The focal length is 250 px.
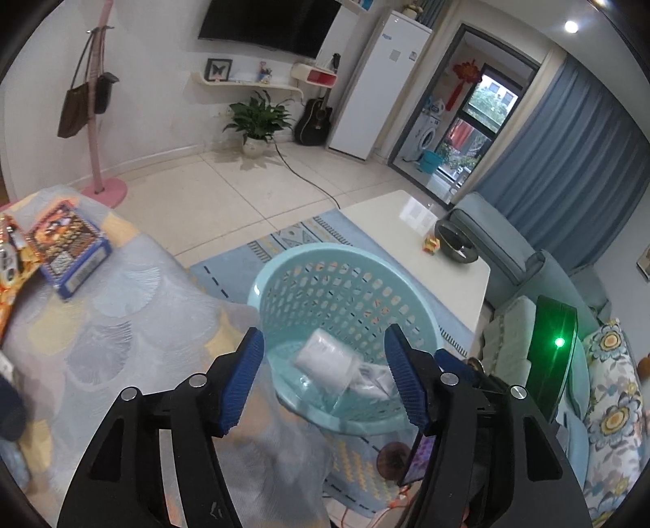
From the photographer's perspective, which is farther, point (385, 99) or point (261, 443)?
point (385, 99)

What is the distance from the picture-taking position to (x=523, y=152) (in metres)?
1.627

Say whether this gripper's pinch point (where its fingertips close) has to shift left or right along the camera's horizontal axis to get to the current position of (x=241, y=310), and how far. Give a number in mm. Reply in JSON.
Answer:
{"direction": "left", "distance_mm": 62}

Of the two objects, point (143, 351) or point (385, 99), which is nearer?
point (143, 351)

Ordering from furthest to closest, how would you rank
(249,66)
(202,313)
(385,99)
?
(385,99), (249,66), (202,313)

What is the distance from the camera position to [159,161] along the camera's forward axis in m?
1.322

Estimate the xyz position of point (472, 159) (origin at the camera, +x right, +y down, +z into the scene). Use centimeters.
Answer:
(231.2, -171.5, 315.2)

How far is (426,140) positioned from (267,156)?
2630mm

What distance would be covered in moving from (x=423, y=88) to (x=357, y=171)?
125.8 cm

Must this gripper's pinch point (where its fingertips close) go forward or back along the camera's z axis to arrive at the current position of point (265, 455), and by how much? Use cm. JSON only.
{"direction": "back", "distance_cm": 2.4}

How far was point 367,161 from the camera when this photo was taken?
8.308ft

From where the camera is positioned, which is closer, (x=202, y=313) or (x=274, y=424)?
(x=274, y=424)

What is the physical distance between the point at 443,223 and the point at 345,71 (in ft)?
6.376

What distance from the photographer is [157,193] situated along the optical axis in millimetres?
1160

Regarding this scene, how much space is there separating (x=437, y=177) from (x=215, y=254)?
3408mm

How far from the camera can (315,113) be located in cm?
203.6

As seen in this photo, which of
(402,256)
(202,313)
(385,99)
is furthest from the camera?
(385,99)

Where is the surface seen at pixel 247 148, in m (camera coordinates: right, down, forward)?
(-0.578, -0.898, 1.643)

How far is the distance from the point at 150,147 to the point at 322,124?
5.309ft

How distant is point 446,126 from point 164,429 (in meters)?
4.315

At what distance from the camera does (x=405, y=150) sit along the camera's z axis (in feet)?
9.692

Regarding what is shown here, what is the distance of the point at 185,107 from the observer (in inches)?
47.12

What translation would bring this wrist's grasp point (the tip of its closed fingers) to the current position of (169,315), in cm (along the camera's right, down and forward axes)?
(-9.6, -0.6, 0.1)

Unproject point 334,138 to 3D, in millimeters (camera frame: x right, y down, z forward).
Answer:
(101, -1314, 2277)

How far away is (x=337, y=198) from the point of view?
5.791ft

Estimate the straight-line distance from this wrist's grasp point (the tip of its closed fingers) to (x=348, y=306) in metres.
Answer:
0.310

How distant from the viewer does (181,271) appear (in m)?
0.158
